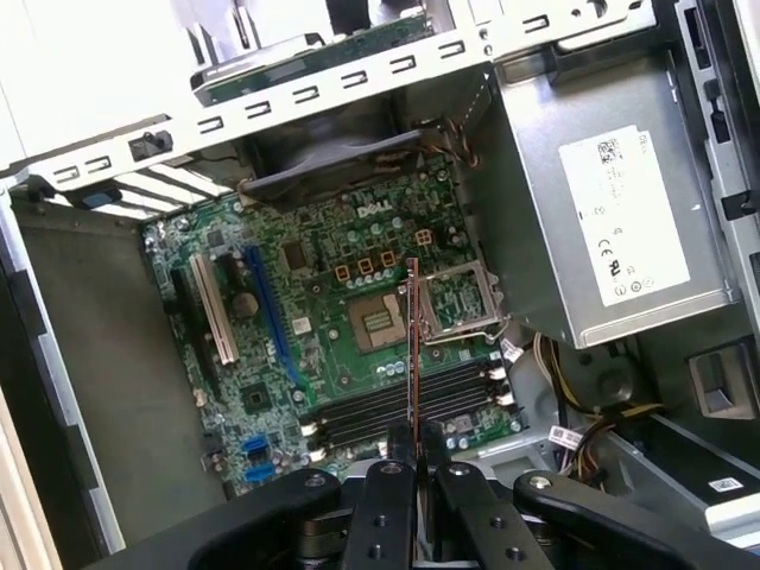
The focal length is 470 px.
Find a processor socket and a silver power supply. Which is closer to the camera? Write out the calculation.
Processor socket: at (380, 318), depth ≈ 36.5 cm
Silver power supply: at (618, 227), depth ≈ 21.9 cm
Comparison: 21.9 < 36.5
Closer: silver power supply
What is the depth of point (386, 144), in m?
0.22
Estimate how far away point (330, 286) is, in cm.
36.5
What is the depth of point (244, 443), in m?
0.37
